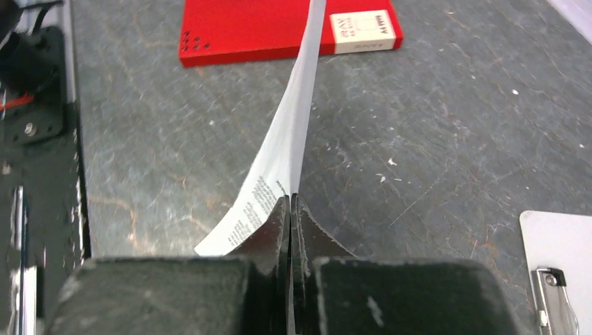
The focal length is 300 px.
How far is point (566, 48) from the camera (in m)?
0.42
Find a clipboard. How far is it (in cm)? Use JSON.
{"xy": [556, 233], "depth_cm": 31.8}
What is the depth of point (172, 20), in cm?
45.7
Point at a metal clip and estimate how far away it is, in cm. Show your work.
Location: (558, 319)
Opposite edges: (536, 304), (568, 299)
Apparent size = √((568 − 536)² + (304 − 299)²) = 32 px
Physical size ≈ 3.2 cm
Depth = focal length × physical size / apparent size = 300 × 3.2 / 32 = 30.0 cm
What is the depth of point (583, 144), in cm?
36.2
